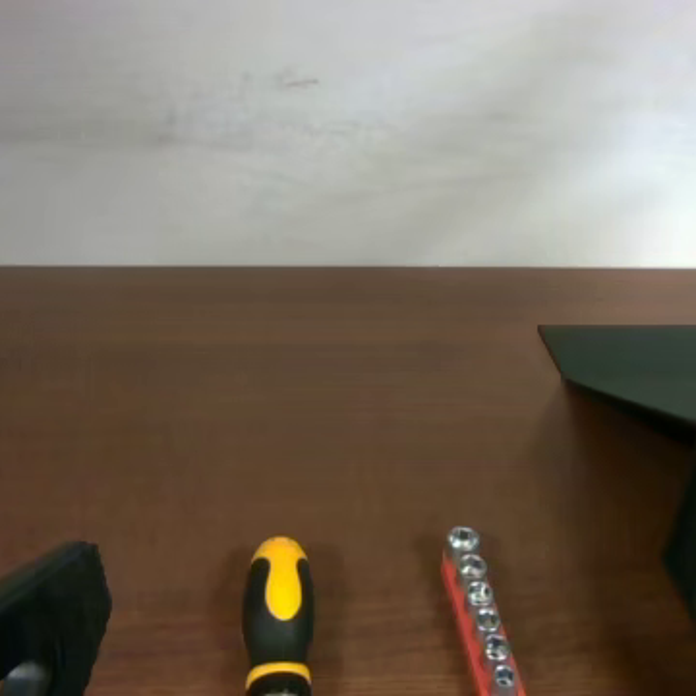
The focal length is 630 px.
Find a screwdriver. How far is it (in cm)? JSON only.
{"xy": [279, 602], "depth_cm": 25.1}
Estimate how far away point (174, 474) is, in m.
0.356
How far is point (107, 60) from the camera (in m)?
0.506
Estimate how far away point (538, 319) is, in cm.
54.2
